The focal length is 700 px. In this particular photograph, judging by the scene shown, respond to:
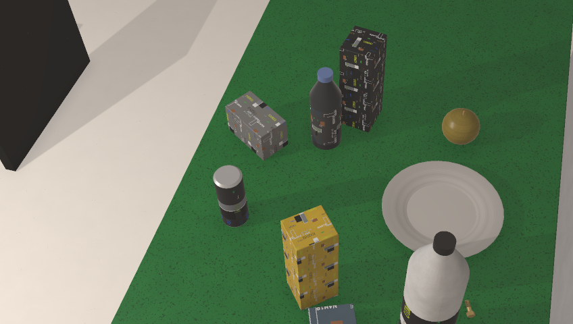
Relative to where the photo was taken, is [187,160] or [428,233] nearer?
[428,233]

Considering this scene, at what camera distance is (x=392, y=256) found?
129.9 cm

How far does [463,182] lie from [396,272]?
24.3 centimetres

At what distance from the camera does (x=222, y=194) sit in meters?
1.273

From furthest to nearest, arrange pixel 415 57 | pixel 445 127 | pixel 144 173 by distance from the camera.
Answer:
pixel 144 173, pixel 415 57, pixel 445 127

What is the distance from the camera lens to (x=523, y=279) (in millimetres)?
1254

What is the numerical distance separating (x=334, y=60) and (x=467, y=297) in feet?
2.147

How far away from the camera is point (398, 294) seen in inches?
49.18

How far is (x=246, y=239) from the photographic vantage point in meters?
1.339

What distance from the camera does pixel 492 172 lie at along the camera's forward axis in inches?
55.42

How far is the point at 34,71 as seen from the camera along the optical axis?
7.493ft

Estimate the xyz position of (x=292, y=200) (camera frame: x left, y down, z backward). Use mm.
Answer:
(-11, 77, -1391)

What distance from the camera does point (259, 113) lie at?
1444 mm

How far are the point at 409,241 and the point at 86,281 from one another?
1.100m

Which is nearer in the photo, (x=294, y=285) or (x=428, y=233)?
(x=294, y=285)

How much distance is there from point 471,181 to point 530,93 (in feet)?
0.977

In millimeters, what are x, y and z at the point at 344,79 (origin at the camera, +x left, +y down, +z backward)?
(-117, -164, -1405)
